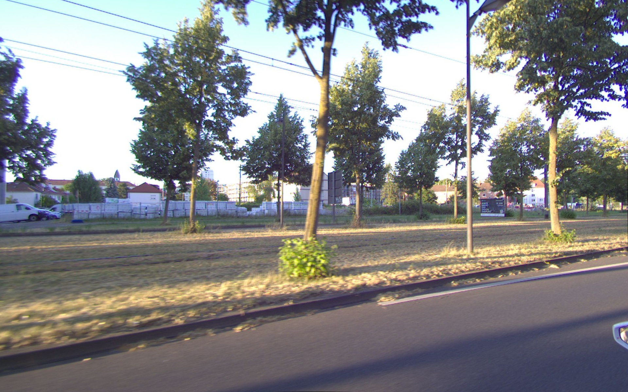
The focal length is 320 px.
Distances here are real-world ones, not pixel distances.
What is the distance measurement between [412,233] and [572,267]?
6644mm

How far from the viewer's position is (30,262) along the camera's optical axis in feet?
23.0

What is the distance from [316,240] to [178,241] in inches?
272

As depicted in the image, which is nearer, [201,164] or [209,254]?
[209,254]

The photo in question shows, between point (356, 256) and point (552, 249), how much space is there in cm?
527

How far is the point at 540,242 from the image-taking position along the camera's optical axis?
9.43 metres

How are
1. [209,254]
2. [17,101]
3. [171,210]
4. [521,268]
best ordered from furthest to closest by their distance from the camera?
[171,210] → [17,101] → [209,254] → [521,268]

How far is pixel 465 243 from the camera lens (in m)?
9.89

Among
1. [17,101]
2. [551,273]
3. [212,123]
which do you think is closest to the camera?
[551,273]

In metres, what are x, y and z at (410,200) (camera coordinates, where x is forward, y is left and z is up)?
(55.53, -16.17, -0.35)

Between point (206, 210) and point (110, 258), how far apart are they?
1275 inches

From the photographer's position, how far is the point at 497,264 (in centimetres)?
681

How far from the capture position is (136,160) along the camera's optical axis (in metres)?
23.9

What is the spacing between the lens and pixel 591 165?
41456 mm

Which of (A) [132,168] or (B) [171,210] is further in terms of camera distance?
(B) [171,210]

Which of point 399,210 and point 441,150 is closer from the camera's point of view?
point 441,150

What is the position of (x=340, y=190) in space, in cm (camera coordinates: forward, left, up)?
(3039, -227, 69)

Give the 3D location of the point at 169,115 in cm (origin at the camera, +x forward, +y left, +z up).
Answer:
(1527, 695, 379)

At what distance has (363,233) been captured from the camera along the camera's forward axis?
13381 mm

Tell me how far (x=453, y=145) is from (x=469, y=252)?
67.2 feet

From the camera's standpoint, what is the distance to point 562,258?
7981mm

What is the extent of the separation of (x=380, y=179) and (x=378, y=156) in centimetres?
292

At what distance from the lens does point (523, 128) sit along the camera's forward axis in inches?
1249
